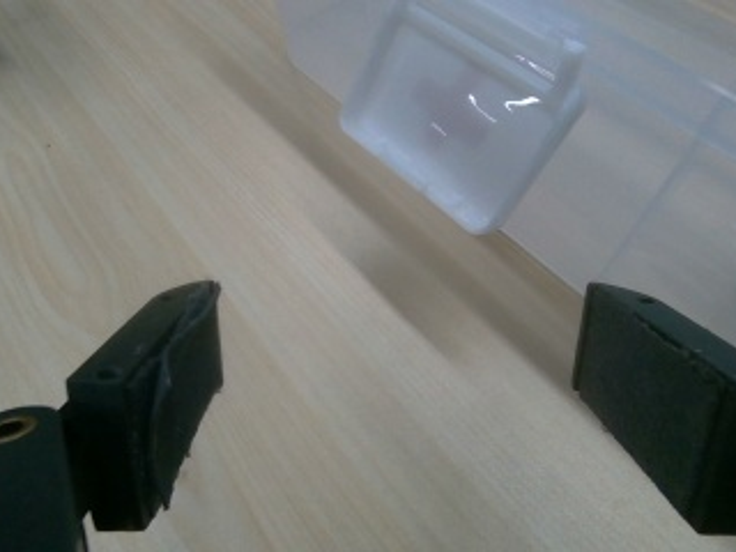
Please tell me the depth of the spot at pixel 208,100 as seen from the camera. I need it in centimetres. A rough figure will do.

approx. 26 centimeters

How far into the scene is the spot at pixel 546,493, counting from the camera in centimetres? A rough figure will do.

approx. 16 centimeters

Quick one: depth of the spot at pixel 56,47 in centimetres? A rough figure will do.

approx. 29 centimeters

I'd like the distance from the camera to the spot at pixel 465,143. I need it in centimetres. A rough figure will do.

approx. 15 centimeters

Less than 10 centimeters between the lens and the spot at pixel 3,219?

no

